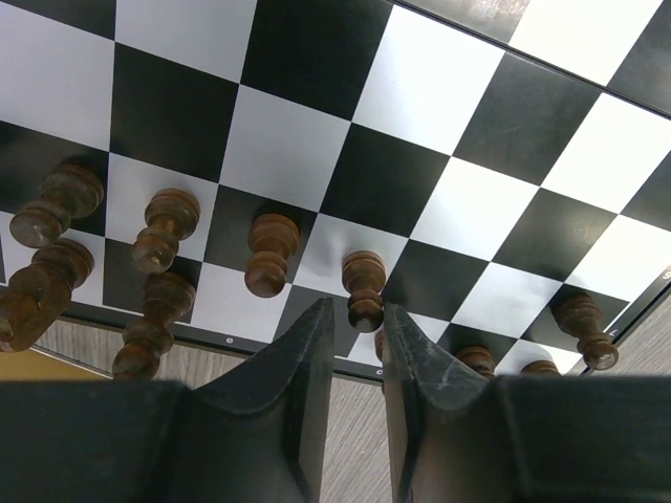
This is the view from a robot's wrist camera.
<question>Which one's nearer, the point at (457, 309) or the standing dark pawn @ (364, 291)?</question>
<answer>the standing dark pawn @ (364, 291)</answer>
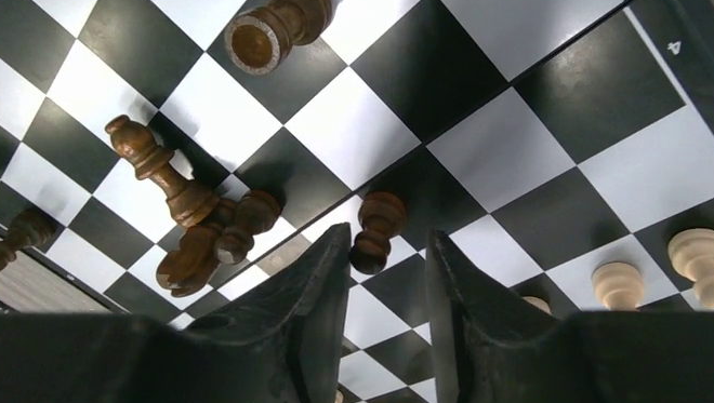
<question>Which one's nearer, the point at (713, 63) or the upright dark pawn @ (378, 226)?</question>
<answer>the point at (713, 63)</answer>
